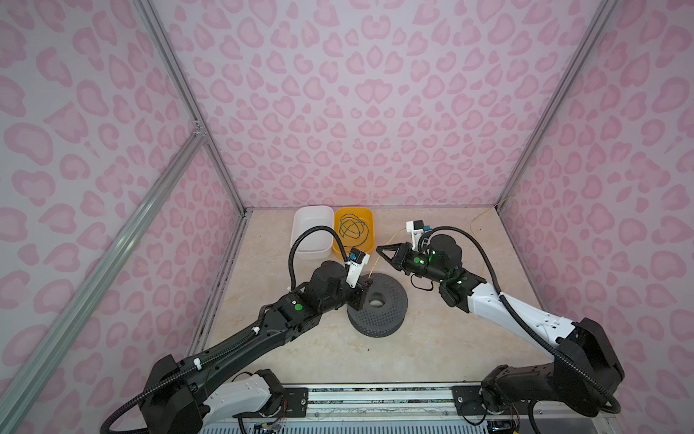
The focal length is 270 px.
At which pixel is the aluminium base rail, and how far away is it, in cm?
(363, 409), 74.1 cm
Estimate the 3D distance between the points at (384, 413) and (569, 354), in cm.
51.1
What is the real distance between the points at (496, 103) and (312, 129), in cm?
64.2
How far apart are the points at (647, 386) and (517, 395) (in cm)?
34.6
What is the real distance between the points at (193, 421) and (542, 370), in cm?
62.7
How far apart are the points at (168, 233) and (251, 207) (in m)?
0.464
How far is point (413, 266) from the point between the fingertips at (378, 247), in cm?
12.4
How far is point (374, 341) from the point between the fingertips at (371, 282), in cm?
22.8
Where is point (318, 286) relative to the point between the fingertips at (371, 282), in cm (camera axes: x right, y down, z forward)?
-12.1, -3.0, -19.6
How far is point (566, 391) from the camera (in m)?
0.442
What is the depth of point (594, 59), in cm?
77.1
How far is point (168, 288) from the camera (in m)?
0.815
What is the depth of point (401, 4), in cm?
72.5
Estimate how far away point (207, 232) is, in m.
1.019
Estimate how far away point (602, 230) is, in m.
0.765
